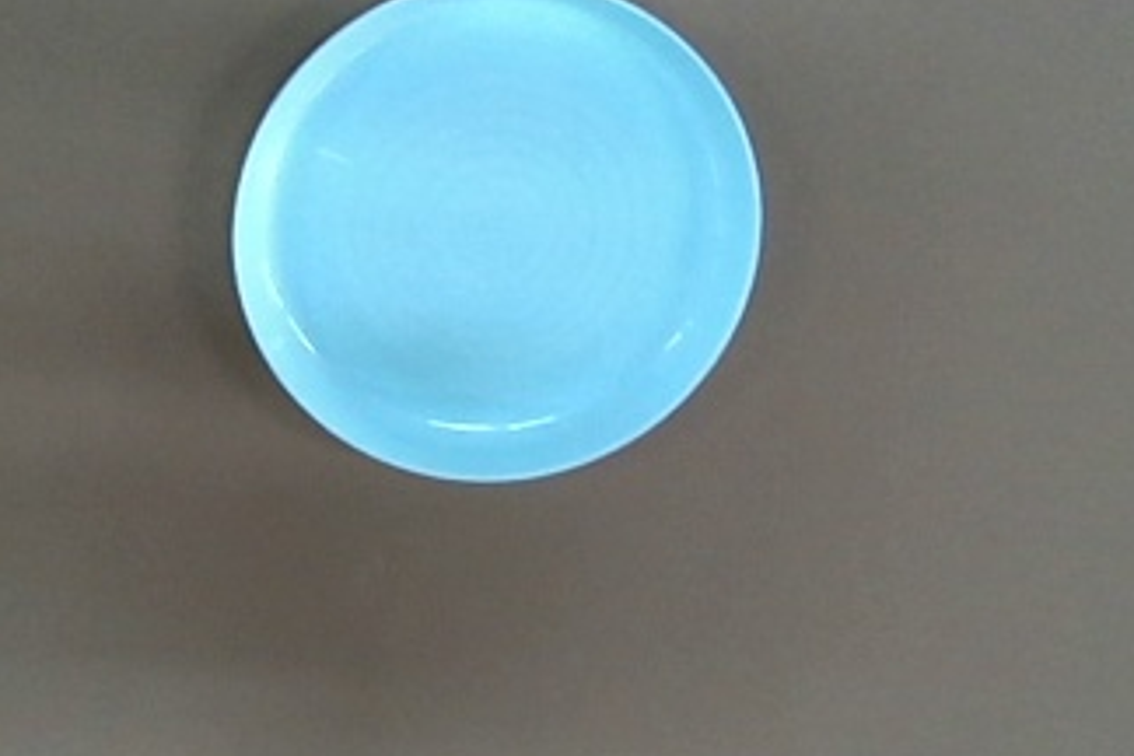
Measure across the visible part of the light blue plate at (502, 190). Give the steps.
Real size: about 18.3 cm
Opposite edges: (236, 229), (757, 229)
Size in the image = 757 - 236 = 521 px
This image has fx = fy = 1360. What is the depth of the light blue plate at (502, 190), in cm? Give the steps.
Distance from the camera = focal length * real size / size in the image = 1360 * 18.3 / 521 = 47.8 cm
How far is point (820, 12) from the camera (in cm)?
46.3
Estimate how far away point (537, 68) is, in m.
0.461
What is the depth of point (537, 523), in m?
0.541
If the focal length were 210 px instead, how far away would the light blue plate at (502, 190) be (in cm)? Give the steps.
Distance from the camera = focal length * real size / size in the image = 210 * 18.3 / 521 = 7.4 cm
